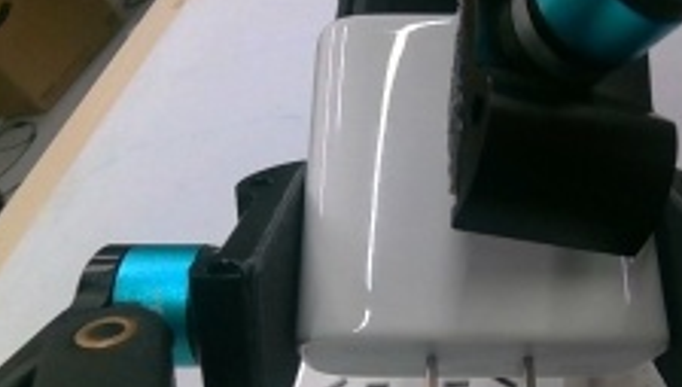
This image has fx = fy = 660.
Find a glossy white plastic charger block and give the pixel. (391,208)
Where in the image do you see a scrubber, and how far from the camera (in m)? There isn't a scrubber in this view.
